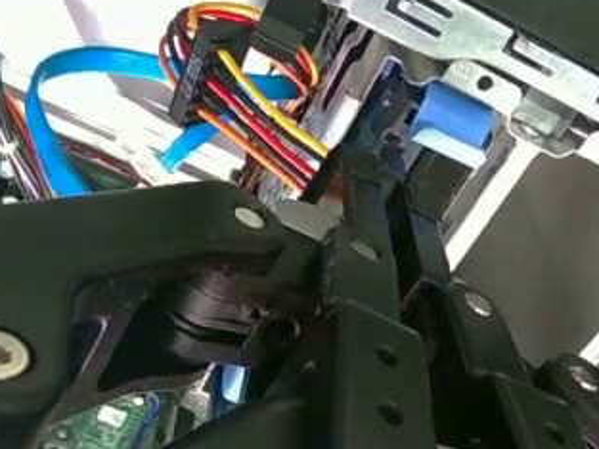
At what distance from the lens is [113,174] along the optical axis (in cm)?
29.6

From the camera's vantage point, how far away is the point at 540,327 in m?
0.23

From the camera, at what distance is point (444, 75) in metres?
0.16

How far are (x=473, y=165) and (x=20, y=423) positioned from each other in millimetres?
120

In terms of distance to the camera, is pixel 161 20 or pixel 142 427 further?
pixel 142 427

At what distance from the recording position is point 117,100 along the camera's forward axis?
328 millimetres

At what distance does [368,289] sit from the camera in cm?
11.0

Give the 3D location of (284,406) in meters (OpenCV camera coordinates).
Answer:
(-0.002, 0.020, 0.085)

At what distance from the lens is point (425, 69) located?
0.16 m

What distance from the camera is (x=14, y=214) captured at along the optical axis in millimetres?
87

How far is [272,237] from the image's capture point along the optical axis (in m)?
0.11

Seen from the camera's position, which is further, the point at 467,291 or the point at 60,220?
the point at 467,291

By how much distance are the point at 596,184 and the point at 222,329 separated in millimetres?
168

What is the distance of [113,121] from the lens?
0.33 metres

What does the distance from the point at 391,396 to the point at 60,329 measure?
0.04 metres

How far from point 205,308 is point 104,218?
0.02 m

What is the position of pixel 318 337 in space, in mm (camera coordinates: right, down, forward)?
(2, 14, 96)

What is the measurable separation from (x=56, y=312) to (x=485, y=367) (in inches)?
2.40

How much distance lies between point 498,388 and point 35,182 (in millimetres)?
211

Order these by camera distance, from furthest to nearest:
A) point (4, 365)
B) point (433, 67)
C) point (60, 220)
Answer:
point (433, 67), point (60, 220), point (4, 365)

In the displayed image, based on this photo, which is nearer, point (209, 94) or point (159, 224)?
point (159, 224)

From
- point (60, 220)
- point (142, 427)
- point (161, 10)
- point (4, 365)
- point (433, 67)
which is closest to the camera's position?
point (4, 365)

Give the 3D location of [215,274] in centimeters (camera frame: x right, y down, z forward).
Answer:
(-1.2, 0.7, 10.5)
